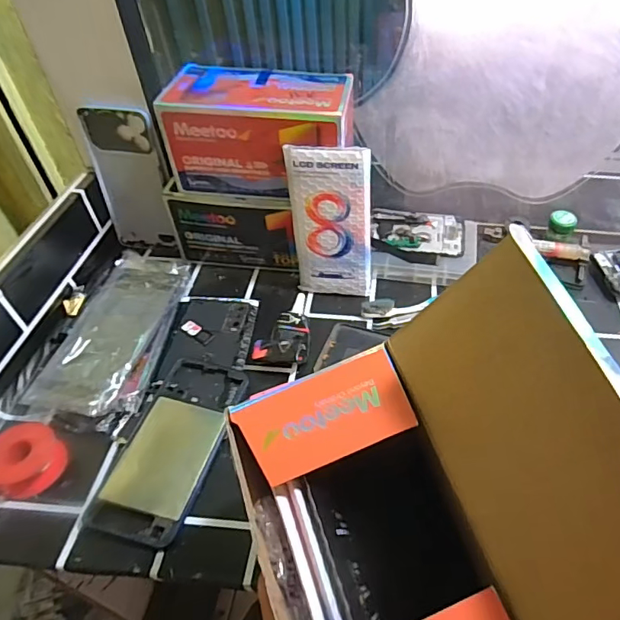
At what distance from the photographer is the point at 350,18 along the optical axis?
0.79 meters

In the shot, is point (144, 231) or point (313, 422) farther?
point (144, 231)

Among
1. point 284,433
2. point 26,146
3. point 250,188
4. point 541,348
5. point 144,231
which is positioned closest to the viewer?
point 541,348

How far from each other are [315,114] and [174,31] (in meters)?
0.57

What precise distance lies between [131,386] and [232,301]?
13.5cm

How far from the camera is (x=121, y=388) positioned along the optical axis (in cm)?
45.5

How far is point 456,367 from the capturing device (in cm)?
22.2

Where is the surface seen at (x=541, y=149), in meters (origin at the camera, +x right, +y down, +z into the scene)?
(0.262, -0.180, 0.517)

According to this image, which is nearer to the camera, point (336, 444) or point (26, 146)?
point (336, 444)

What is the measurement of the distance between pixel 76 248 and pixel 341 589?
47.4 centimetres

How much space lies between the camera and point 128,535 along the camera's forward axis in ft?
1.26

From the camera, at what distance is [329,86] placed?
0.48 meters

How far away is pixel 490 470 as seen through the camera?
0.674ft

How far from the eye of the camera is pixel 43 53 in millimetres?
502

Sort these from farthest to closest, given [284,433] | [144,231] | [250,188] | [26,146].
[26,146] > [144,231] > [250,188] > [284,433]

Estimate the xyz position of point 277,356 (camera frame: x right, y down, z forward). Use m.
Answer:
(-0.027, 0.046, 0.473)

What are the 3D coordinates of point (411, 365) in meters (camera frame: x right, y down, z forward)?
(0.054, 0.029, 0.245)

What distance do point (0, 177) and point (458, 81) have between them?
879 mm

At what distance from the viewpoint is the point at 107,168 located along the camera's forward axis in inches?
22.80

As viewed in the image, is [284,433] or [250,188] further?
[250,188]

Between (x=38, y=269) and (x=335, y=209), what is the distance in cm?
30.0

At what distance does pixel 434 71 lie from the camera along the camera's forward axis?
0.49m

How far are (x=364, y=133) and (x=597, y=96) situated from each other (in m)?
0.25
